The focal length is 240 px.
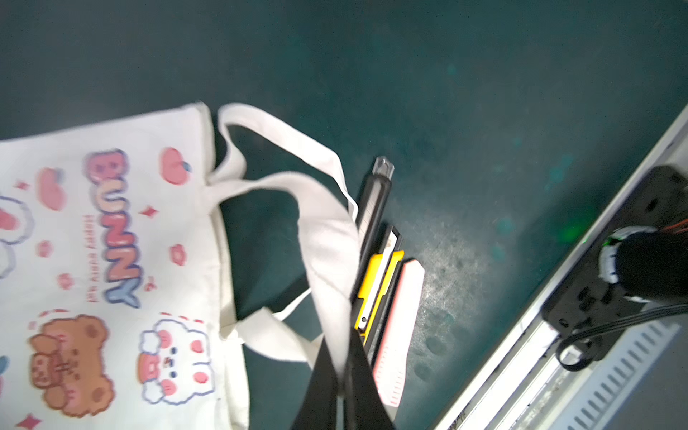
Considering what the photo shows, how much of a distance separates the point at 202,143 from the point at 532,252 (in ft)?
1.218

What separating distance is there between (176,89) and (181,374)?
298 millimetres

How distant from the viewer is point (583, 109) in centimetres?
25.3

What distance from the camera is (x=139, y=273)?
0.875ft

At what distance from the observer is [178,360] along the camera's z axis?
0.265 metres

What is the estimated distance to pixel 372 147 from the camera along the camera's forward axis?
262 mm

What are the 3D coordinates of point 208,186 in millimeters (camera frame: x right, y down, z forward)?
(-143, -22, 263)

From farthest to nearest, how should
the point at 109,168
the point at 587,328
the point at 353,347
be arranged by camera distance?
the point at 109,168 > the point at 587,328 > the point at 353,347

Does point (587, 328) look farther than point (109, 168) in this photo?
No

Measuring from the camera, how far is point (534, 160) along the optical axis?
10.03 inches

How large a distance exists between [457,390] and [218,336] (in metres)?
0.264

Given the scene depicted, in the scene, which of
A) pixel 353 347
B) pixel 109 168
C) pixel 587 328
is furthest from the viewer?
pixel 109 168

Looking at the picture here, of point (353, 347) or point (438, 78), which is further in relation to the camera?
point (438, 78)

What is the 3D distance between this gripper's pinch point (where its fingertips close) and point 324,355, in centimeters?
1.9

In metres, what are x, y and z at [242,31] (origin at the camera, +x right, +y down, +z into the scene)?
(-0.110, -0.186, 0.270)

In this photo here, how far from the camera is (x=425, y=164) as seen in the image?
25.9 cm

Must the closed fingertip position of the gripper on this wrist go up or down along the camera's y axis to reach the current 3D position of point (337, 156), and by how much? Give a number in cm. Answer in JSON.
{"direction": "up", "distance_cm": 10.3}

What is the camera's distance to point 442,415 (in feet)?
0.842

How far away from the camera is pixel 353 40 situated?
0.868 feet

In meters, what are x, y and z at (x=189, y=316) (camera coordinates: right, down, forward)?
(-0.166, 0.111, 0.265)

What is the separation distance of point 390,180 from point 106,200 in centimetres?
31.9

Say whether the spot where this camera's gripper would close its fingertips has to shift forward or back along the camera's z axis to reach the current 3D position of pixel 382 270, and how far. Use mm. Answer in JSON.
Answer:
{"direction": "forward", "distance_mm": 152}

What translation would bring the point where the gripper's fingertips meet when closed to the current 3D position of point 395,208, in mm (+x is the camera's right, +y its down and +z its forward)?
(59, -51, 165)

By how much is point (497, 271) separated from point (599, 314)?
100 millimetres

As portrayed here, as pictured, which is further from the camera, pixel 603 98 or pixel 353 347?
pixel 603 98

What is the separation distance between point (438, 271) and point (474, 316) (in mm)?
58

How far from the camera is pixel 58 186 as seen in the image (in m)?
0.275
